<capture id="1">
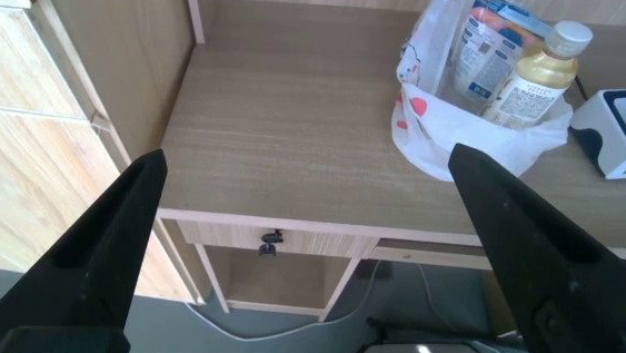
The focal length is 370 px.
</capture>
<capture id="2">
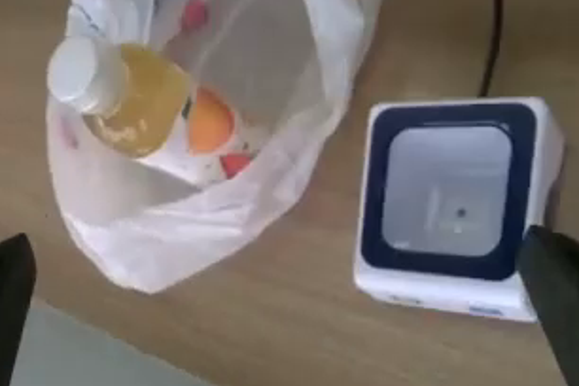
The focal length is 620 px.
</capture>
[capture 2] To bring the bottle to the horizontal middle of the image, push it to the right.
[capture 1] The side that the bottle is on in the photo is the right.
